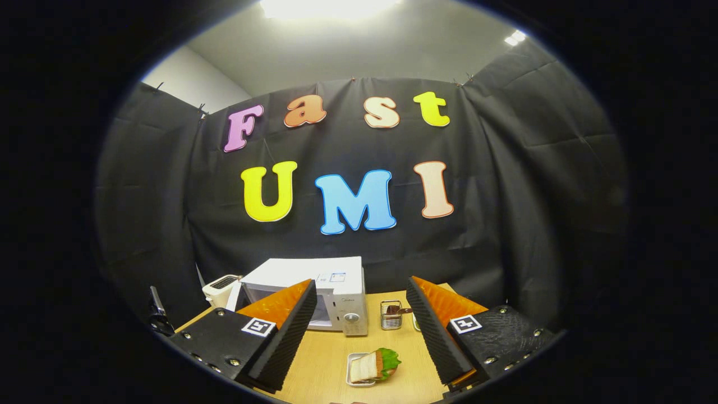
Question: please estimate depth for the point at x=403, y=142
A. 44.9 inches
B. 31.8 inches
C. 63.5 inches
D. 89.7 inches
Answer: B. 31.8 inches

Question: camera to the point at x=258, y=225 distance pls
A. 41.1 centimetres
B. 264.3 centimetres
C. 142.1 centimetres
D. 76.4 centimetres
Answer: D. 76.4 centimetres

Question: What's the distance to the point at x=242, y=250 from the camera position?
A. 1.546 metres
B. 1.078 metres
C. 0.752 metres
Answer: C. 0.752 metres

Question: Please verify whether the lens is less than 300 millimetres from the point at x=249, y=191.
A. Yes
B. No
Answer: B. No

